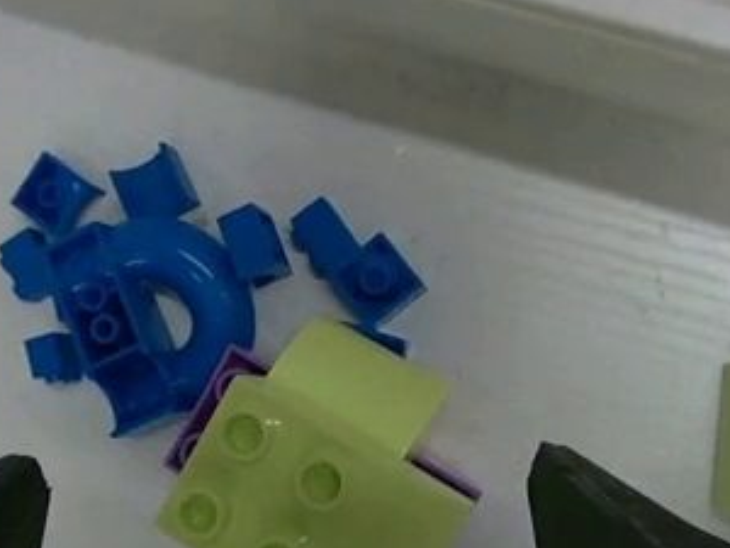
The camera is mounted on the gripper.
(1) Find the distance between pixel column 558, row 227 and the camera. (Unit: inches) Just the number.
Solution: 8.6
(2) Length of the straight line joining pixel column 543, row 315 and pixel column 687, row 66 in inches? Just the number.
Solution: 2.4
(3) Pixel column 334, row 35 — depth in inches? Just the number.
Solution: 9.2
(4) I want to know how far pixel column 103, row 140 is from the camera. (Unit: inches) Just the number.
Solution: 9.5
(5) From the camera, how far is pixel column 483, row 142 in inches? Just the number.
Solution: 8.8
(6) What's the length of the vector from pixel column 334, row 35 to pixel column 483, row 142 in inches? Just the number.
Solution: 1.7
